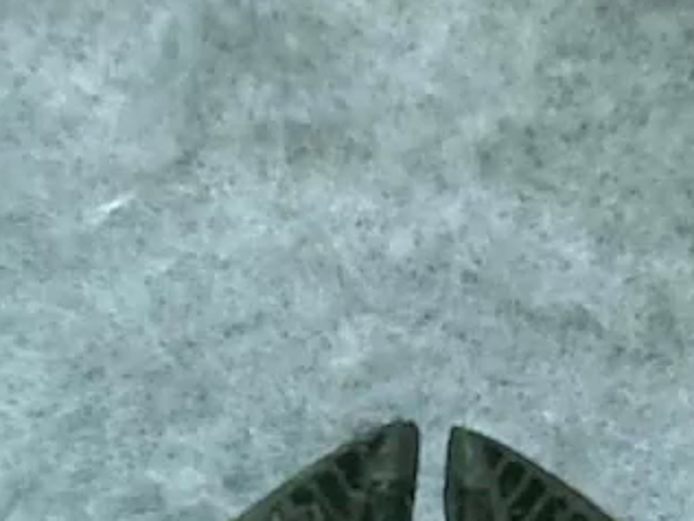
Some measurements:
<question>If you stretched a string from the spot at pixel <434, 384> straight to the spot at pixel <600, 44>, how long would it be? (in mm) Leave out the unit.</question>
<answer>55</answer>
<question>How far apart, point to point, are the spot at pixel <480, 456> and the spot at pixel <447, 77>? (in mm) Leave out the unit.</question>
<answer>57</answer>
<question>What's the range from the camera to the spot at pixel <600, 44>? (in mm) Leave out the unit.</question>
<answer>141</answer>
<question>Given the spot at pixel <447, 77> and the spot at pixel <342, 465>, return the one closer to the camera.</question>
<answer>spot at pixel <342, 465></answer>
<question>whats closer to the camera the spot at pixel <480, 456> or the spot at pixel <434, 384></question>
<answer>spot at pixel <480, 456></answer>
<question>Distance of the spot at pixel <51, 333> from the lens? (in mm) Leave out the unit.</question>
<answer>150</answer>
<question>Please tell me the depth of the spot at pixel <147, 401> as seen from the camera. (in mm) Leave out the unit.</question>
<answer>146</answer>
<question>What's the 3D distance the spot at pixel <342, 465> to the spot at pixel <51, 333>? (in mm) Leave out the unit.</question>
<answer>55</answer>
